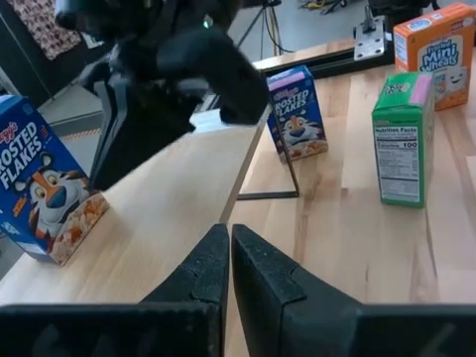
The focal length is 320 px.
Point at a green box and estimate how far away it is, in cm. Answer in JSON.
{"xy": [403, 109], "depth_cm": 28.3}
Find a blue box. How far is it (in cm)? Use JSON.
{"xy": [2, 159], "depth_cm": 22.6}
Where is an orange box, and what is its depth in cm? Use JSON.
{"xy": [433, 39], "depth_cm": 38.5}
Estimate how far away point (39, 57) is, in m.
4.728
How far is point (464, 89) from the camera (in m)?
0.421
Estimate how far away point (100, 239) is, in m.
0.273
